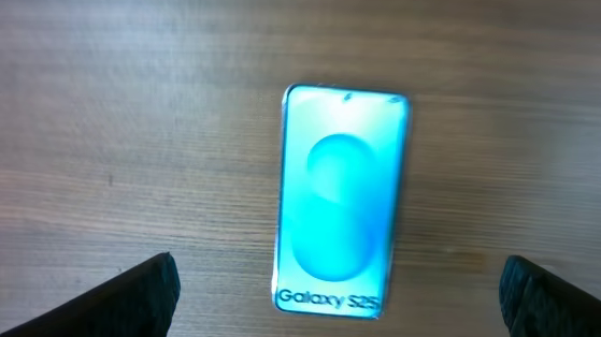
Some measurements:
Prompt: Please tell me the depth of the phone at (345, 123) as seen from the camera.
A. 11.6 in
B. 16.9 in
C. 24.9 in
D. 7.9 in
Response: D

